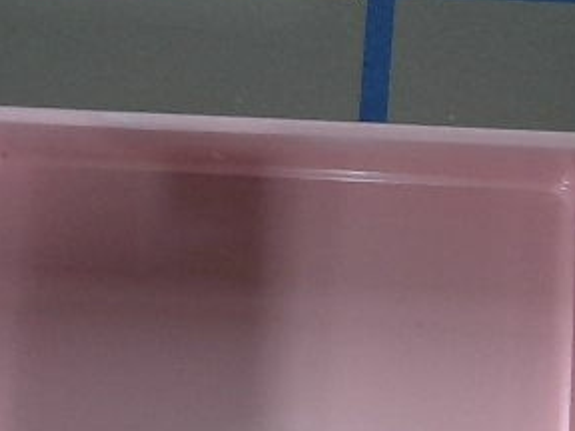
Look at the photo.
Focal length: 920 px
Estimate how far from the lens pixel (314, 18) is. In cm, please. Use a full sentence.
Looking through the camera, pixel (314, 18) is about 33.3 cm away.
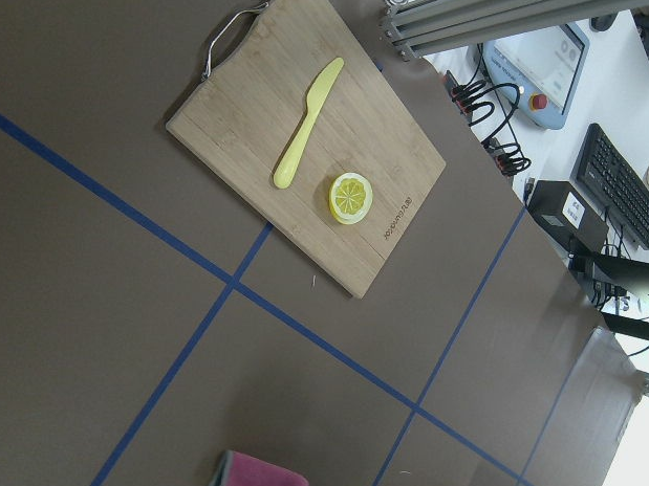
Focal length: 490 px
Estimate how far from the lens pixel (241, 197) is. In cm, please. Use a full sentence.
Looking through the camera, pixel (241, 197) is about 54.7 cm away.
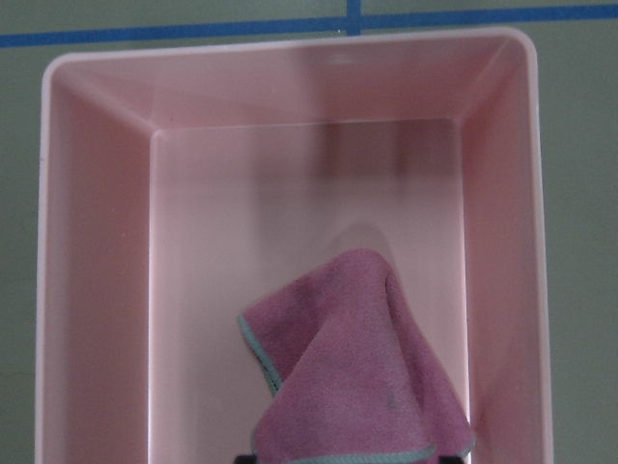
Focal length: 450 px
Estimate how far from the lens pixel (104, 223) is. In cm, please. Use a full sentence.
Looking through the camera, pixel (104, 223) is about 27.7 cm away.
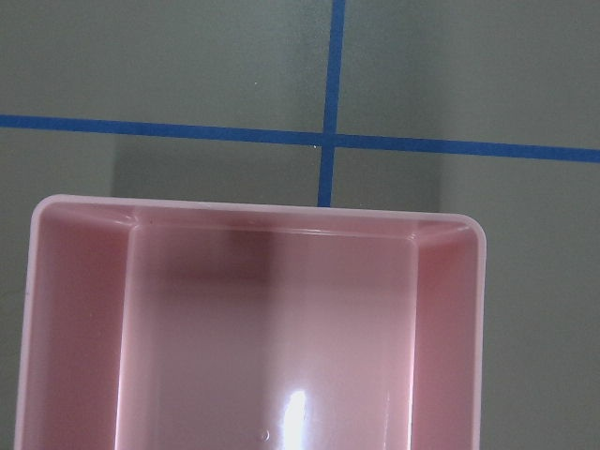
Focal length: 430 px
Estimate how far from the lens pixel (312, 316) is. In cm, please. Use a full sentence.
Looking through the camera, pixel (312, 316) is about 33.1 cm away.
